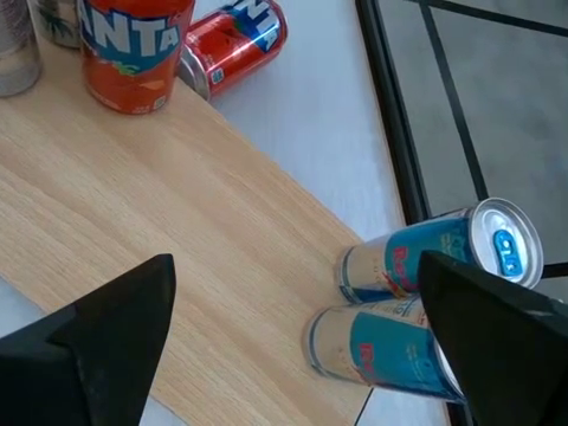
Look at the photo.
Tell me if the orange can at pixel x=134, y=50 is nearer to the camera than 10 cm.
no
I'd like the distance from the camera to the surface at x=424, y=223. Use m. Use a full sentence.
The distance from the camera to the surface at x=424, y=223 is 0.248 m.
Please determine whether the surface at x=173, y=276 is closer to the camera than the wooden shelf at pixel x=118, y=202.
yes
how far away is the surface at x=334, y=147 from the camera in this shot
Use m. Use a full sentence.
From the lens, the surface at x=334, y=147 is about 0.420 m away.
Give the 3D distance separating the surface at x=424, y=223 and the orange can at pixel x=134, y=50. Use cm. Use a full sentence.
Between the surface at x=424, y=223 and the orange can at pixel x=134, y=50, the distance is 20.5 cm.
